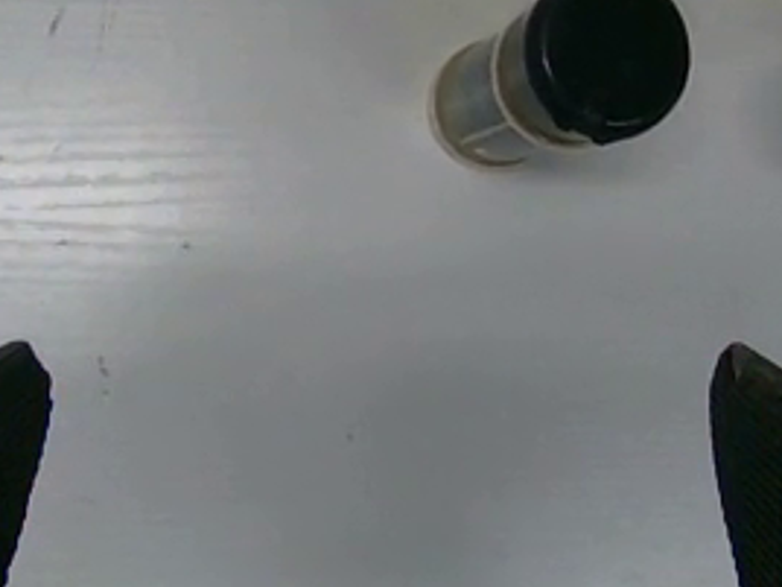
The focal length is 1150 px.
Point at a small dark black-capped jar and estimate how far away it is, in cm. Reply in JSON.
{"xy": [587, 71], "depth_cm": 26.2}
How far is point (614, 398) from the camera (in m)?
0.372
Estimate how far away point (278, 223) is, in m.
0.350
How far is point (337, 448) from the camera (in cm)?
35.2
